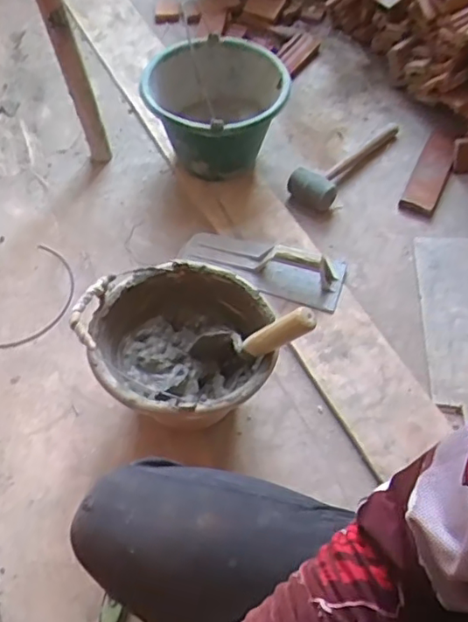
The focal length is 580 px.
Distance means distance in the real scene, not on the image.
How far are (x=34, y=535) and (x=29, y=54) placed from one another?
1.067m

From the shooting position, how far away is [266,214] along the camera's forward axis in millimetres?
1084

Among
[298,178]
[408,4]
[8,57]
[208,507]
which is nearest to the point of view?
[208,507]

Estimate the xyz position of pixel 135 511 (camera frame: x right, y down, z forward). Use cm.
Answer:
(-9.6, 19.4, 55.3)

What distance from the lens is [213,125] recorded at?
3.200ft

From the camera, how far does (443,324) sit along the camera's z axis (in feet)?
3.226

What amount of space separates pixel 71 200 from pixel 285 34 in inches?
27.64

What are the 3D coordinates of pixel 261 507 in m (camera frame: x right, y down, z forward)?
(0.027, 0.189, 0.550)

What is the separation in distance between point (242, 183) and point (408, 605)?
2.833 ft

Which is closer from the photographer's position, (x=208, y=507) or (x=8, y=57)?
(x=208, y=507)

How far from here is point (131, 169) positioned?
3.864 ft

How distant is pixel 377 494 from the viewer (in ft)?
1.509

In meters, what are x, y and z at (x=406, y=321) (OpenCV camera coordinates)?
(0.292, 0.019, 0.988)

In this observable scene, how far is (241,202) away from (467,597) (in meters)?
0.847

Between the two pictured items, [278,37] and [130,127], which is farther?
[278,37]

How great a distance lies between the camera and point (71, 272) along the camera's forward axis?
1.048 m

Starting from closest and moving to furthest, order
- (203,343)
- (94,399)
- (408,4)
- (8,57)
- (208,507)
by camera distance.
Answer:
(208,507) → (203,343) → (94,399) → (408,4) → (8,57)

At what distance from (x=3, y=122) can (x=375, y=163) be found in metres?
0.799

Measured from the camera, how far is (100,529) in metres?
0.559

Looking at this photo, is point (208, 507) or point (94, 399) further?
point (94, 399)

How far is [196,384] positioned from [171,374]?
0.040 m

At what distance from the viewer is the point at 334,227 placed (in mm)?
1081

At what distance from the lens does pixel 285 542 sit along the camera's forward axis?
529 mm
